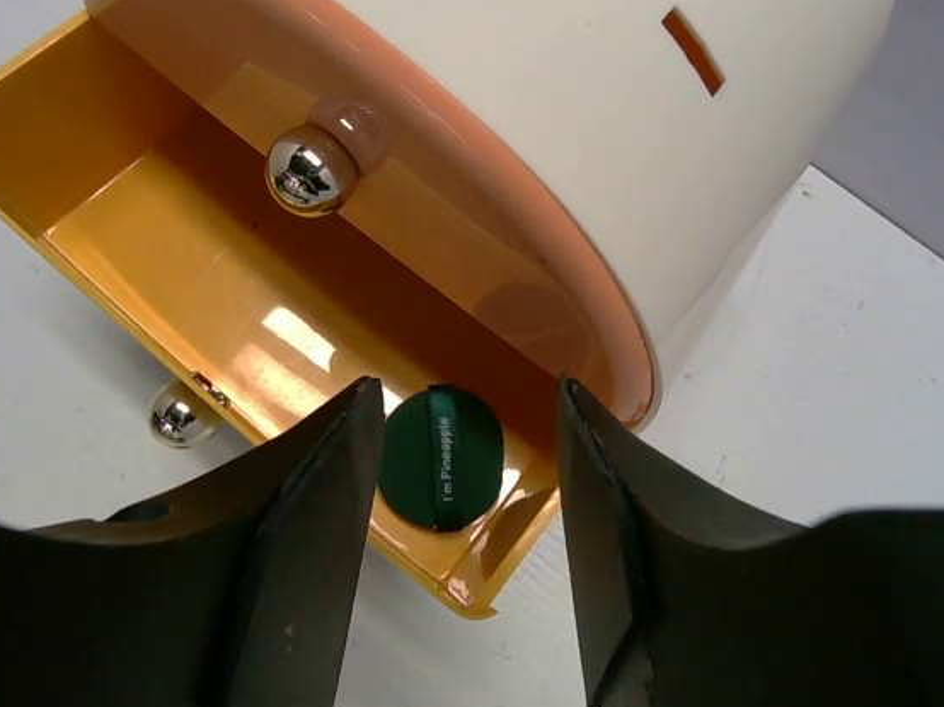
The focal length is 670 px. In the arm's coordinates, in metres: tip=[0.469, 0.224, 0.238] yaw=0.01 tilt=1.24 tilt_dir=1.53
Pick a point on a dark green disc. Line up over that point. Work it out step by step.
Dark green disc: pixel (442, 455)
Going straight down, the gripper lands at: (434, 461)
Offset right in the image ≈ 0.002 m
Offset up in the image ≈ 0.002 m
Image right, in the arm's axes = (cos(yaw), sin(yaw)) = (cos(0.01), sin(0.01)) = (1.000, 0.010)
Image up, in the arm's axes = (-sin(yaw), cos(yaw)) = (-0.010, 1.000)
Move = offset right × image right + offset up × image up = 0.002 × (1.000, 0.010) + 0.002 × (-0.010, 1.000) = (0.002, 0.002) m
Goal = tip + move = (0.469, 0.224) + (0.002, 0.002) = (0.471, 0.226) m
Distance to move = √(0.002² + 0.002²) = 0.003 m
Lined up to begin with (within 0.02 m)? 0.003 < 0.02, so yes
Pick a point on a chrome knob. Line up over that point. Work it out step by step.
Chrome knob: pixel (299, 174)
Going straight down, the gripper lands at: (434, 461)
Offset right in the image ≈ -0.043 m
Offset up in the image ≈ 0.053 m
Image right, in the arm's axes = (cos(yaw), sin(yaw)) = (cos(0.01), sin(0.01)) = (1.000, 0.010)
Image up, in the arm's axes = (-sin(yaw), cos(yaw)) = (-0.010, 1.000)
Move = offset right × image right + offset up × image up = -0.043 × (1.000, 0.010) + 0.053 × (-0.010, 1.000) = (-0.044, 0.053) m
Goal = tip + move = (0.469, 0.224) + (-0.044, 0.053) = (0.425, 0.277) m
Distance to move = √((-0.044)² + 0.053²) = 0.069 m
Lined up to begin with (within 0.02 m)? 0.069 ≥ 0.02, so no
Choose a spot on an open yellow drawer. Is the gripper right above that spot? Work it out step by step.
Open yellow drawer: pixel (138, 225)
Going straight down, the gripper lands at: (434, 461)
Offset right in the image ≈ -0.122 m
Offset up in the image ≈ 0.089 m
Image right, in the arm's axes = (cos(yaw), sin(yaw)) = (cos(0.01), sin(0.01)) = (1.000, 0.010)
Image up, in the arm's axes = (-sin(yaw), cos(yaw)) = (-0.010, 1.000)
Move = offset right × image right + offset up × image up = -0.122 × (1.000, 0.010) + 0.089 × (-0.010, 1.000) = (-0.123, 0.088) m
Goal = tip + move = (0.469, 0.224) + (-0.123, 0.088) = (0.346, 0.312) m
Distance to move = √((-0.123)² + 0.088²) = 0.151 m
Lined up (within 0.02 m)? 0.151 ≥ 0.02, so no
